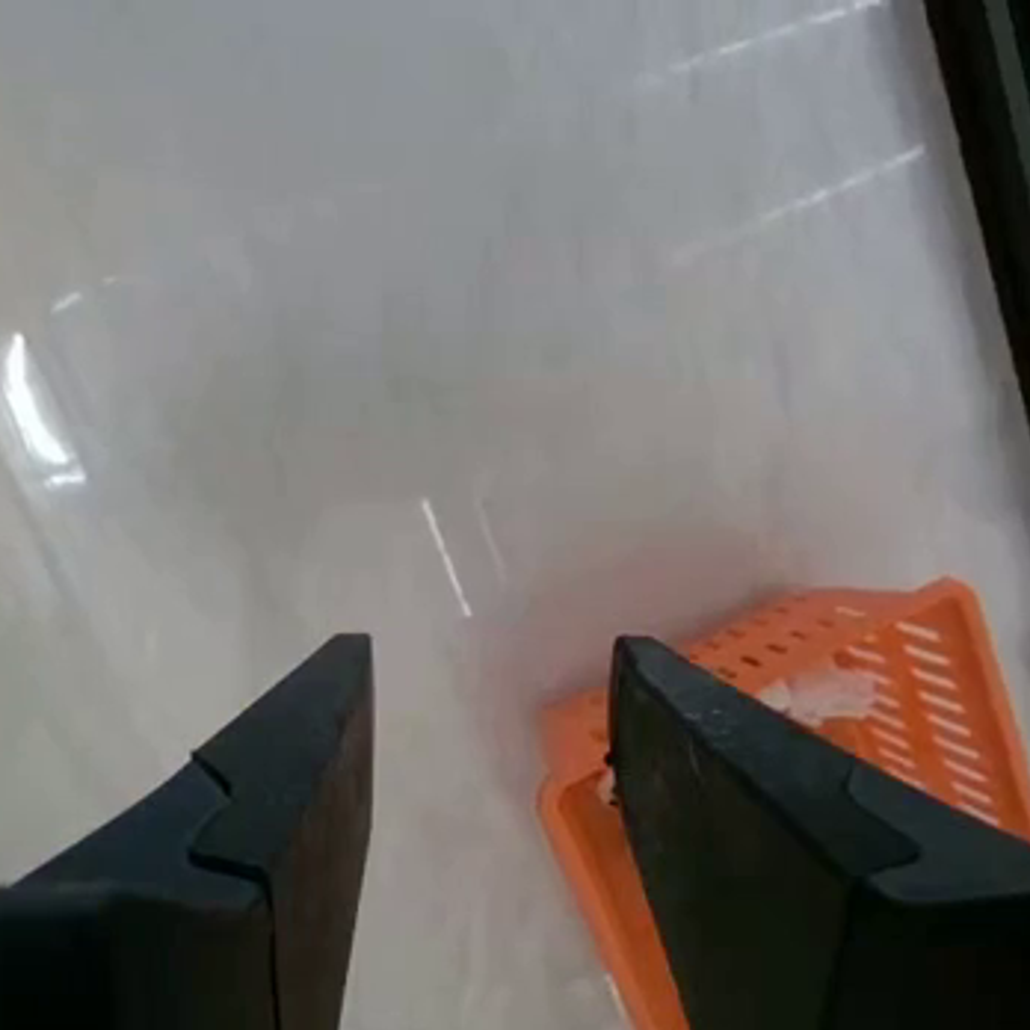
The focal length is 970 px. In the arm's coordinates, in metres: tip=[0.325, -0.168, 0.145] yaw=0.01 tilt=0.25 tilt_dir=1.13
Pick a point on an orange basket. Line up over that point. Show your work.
Orange basket: pixel (939, 738)
Going straight down, the gripper lands at: (401, 525)
Gap right in the image ≈ 0.140 m
Gap up in the image ≈ -0.054 m
Image right, in the arm's axes = (cos(yaw), sin(yaw)) = (cos(0.01), sin(0.01)) = (1.000, 0.010)
Image up, in the arm's axes = (-sin(yaw), cos(yaw)) = (-0.010, 1.000)
Move = gap right · image right + gap up · image up = 0.140 · (1.000, 0.010) + (-0.054) · (-0.010, 1.000) = (0.141, -0.053) m
New position = tip + move = (0.325, -0.168) + (0.141, -0.053) = (0.466, -0.221) m
Length of the move = √(0.141² + (-0.053)²) = 0.151 m
Lined up before the move (within 0.02 m)? 0.151 ≥ 0.02, so no
